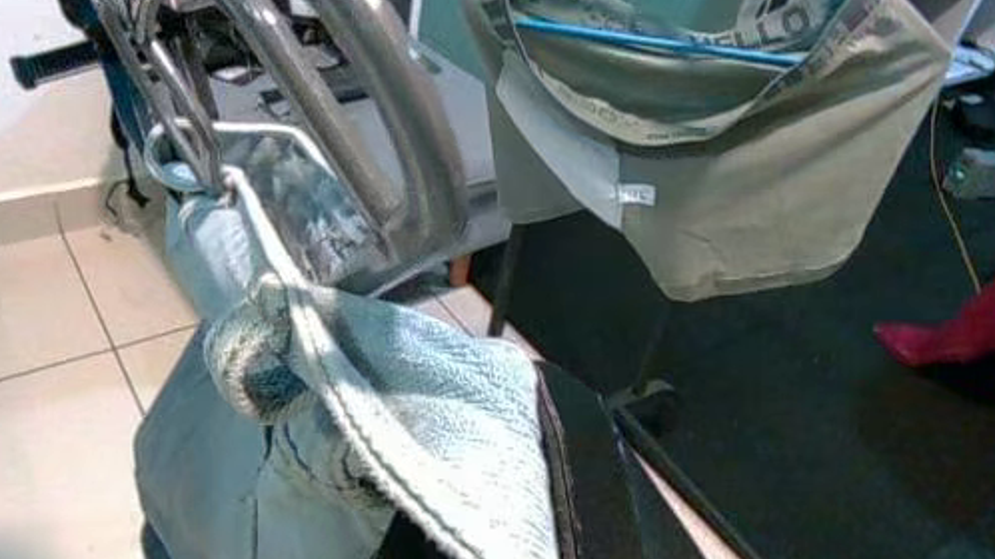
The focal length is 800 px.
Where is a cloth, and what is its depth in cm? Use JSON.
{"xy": [740, 172], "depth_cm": 59.1}
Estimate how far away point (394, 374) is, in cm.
9.1
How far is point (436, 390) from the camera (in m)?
0.088
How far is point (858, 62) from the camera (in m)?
0.544
